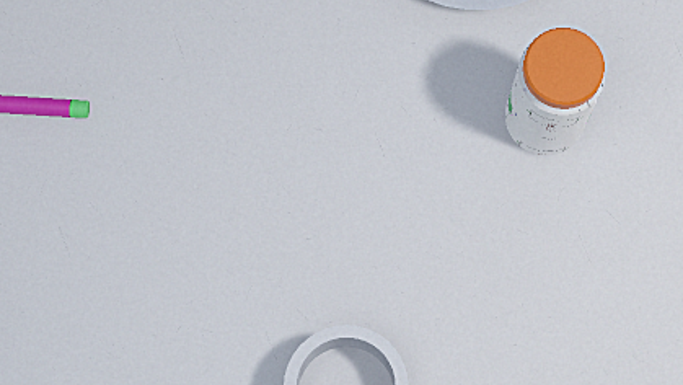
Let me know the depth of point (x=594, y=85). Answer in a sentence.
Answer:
Point (x=594, y=85) appears at a camera distance of 140 cm.
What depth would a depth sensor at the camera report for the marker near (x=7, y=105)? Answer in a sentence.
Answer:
The estimated depth of the marker near (x=7, y=105) from the camera is 153 cm.
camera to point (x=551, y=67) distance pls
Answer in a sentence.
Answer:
The estimated depth of point (x=551, y=67) from the camera is 140 cm.
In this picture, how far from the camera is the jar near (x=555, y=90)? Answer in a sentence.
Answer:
The distance between the lens and the jar near (x=555, y=90) is 140 cm.
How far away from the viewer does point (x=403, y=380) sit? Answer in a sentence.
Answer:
Seen from the camera, point (x=403, y=380) lies at a depth of 145 cm.
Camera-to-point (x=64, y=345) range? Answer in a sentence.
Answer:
The range from the camera to point (x=64, y=345) is 150 cm.
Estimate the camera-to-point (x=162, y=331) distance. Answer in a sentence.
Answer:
Point (x=162, y=331) lies at roughly 151 cm from the camera.
